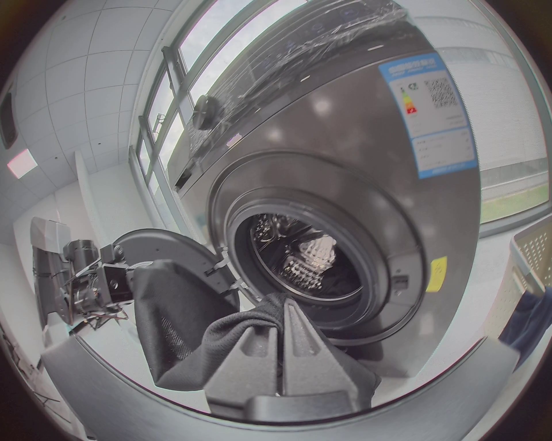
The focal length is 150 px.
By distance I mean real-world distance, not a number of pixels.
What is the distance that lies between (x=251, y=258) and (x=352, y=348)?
345mm

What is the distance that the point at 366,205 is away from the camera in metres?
0.148

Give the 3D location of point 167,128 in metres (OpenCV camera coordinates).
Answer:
(-1.503, -1.261, 1.567)

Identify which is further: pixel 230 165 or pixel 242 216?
pixel 242 216

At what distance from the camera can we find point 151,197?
2.937 meters

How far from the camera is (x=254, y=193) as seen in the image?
0.236 metres

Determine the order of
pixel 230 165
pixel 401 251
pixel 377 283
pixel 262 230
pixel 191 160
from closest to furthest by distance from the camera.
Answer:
1. pixel 401 251
2. pixel 377 283
3. pixel 230 165
4. pixel 191 160
5. pixel 262 230

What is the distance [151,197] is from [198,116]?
13.148 feet

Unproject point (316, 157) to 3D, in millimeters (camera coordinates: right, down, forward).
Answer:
(43, -67, 152)

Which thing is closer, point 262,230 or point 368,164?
point 368,164

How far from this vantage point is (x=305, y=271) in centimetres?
57.6

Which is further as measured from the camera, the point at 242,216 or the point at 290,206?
the point at 242,216

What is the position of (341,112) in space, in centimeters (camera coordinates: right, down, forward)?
(6.1, -10.1, 11.4)

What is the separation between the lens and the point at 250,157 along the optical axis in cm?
19.7

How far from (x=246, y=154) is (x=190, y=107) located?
5.594ft

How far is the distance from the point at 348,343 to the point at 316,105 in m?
0.443

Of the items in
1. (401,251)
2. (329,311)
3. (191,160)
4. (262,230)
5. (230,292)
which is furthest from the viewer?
(262,230)

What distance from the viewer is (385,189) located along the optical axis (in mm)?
125

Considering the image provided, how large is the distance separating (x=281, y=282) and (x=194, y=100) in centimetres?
182.8

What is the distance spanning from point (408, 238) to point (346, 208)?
0.080 metres

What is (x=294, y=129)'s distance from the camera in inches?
5.75

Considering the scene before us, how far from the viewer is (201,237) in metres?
0.424

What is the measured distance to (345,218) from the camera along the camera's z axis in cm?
17.0
